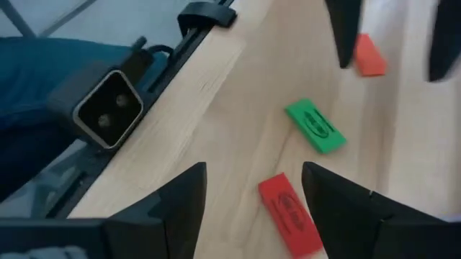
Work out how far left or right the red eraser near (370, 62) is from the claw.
112 mm to the right or so.
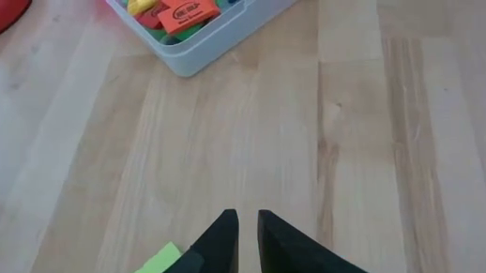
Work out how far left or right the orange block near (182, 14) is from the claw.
43 mm to the left or so.
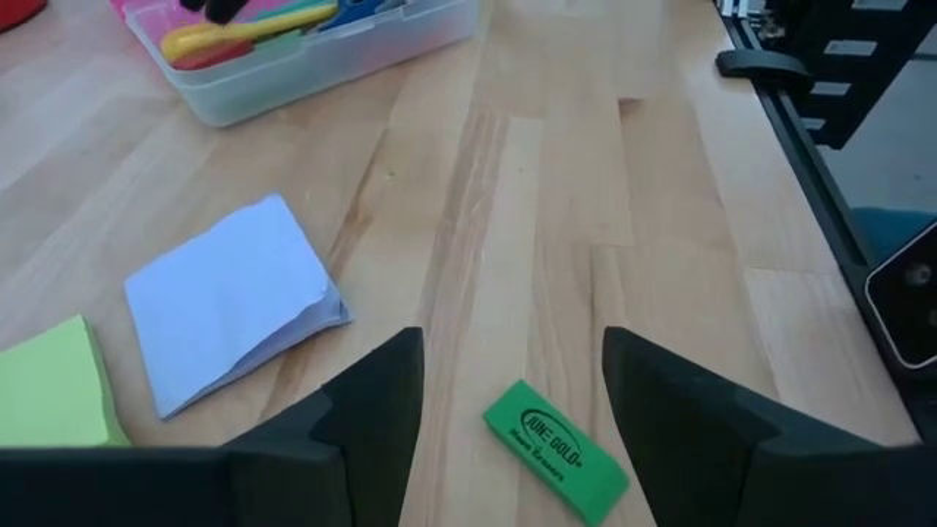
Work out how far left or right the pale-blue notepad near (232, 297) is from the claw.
107 mm to the left or so.
